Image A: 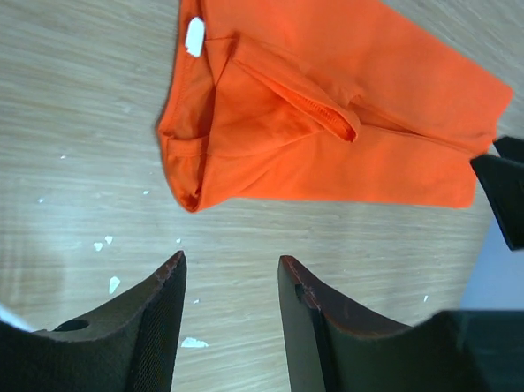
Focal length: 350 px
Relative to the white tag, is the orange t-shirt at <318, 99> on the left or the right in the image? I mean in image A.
Right
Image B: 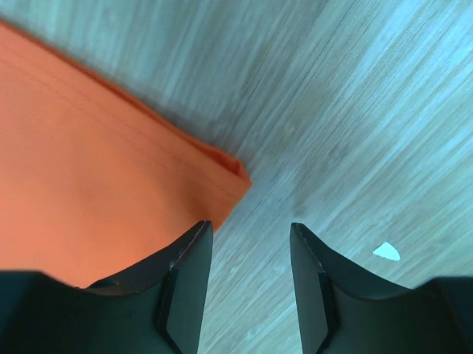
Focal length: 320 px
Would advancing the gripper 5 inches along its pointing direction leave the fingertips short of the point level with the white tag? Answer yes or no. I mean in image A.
Yes
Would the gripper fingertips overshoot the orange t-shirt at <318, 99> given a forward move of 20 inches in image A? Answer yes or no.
Yes
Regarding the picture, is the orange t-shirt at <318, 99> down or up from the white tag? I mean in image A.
Down
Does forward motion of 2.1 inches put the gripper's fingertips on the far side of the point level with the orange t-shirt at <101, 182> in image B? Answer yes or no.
Yes
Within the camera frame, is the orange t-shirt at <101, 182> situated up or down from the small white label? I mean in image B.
Up
